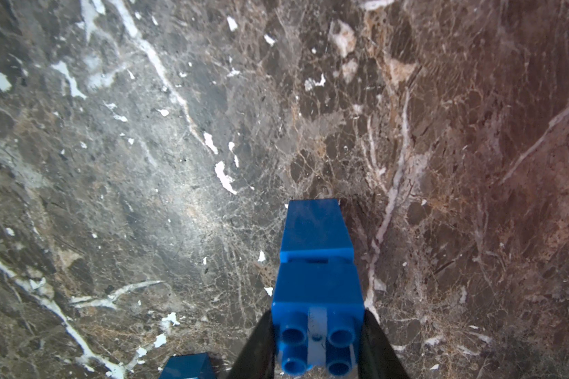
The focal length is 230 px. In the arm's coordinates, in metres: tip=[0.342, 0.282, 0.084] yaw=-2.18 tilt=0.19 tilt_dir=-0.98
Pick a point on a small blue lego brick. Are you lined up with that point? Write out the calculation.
Small blue lego brick: at (187, 372)
Where the gripper would land: (315, 320)
Gap right in the image ≈ -0.094 m
Gap up in the image ≈ -0.102 m
Image right, in the arm's axes = (cos(yaw), sin(yaw)) = (cos(-2.18), sin(-2.18)) = (-0.572, -0.820)
Image up, in the arm's axes = (-sin(yaw), cos(yaw)) = (0.820, -0.572)
Move = gap right × image right + gap up × image up = -0.094 × (-0.572, -0.820) + (-0.102) × (0.820, -0.572) = (-0.030, 0.135) m
Target = tip + move = (0.342, 0.282) + (-0.030, 0.135) = (0.312, 0.417) m
Length of the move = √((-0.030)² + 0.135²) = 0.138 m
Lined up (within 0.02 m)? 0.138 ≥ 0.02, so no
